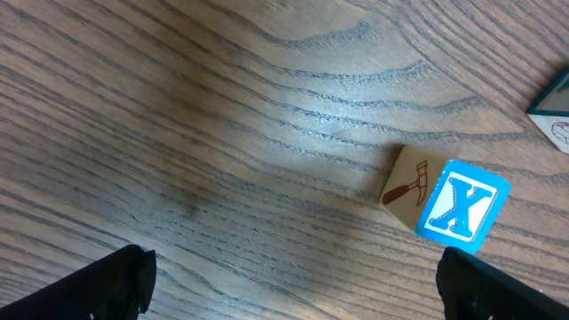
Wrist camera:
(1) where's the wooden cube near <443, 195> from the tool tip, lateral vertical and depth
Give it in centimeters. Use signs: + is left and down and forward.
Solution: [-5.8, -1.5, 1.8]
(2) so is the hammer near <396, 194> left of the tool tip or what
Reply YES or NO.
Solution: NO
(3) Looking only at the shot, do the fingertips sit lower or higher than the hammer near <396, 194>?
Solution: lower
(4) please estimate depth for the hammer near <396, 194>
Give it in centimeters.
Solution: 12.4
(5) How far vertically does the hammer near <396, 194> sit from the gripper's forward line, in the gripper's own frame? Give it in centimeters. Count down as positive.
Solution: -0.5
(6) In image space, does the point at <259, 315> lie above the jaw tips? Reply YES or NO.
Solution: NO
